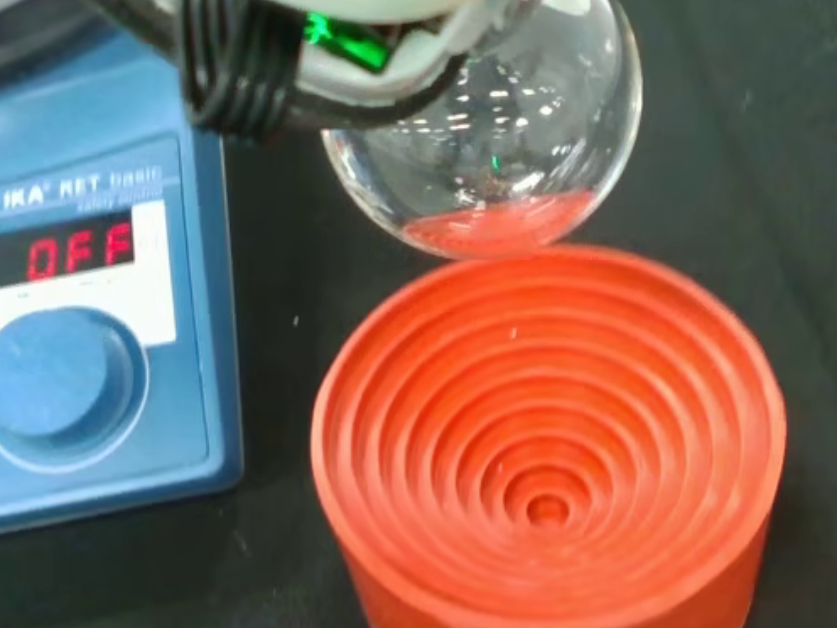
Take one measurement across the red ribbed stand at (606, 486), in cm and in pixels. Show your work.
True size ≈ 8.8 cm
Edges: (333, 530), (783, 458)
Apparent size = √((783 - 333)² + (530 - 458)²) = 456 px
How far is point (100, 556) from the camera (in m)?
0.261
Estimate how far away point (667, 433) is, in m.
0.224
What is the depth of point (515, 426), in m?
0.235
